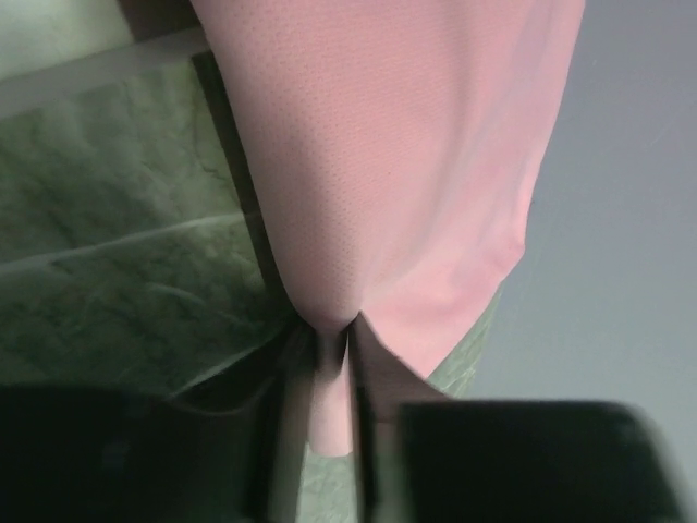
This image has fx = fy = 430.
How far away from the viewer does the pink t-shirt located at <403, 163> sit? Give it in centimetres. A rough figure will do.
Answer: roughly 12cm
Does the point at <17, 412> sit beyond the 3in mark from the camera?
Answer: no
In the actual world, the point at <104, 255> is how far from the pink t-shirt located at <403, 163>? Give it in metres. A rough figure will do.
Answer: roughly 0.07m
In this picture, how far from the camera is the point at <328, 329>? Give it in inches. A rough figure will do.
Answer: roughly 5in
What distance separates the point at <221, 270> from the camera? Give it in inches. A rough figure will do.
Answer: roughly 4in
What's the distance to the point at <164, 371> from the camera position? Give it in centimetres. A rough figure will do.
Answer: roughly 11cm
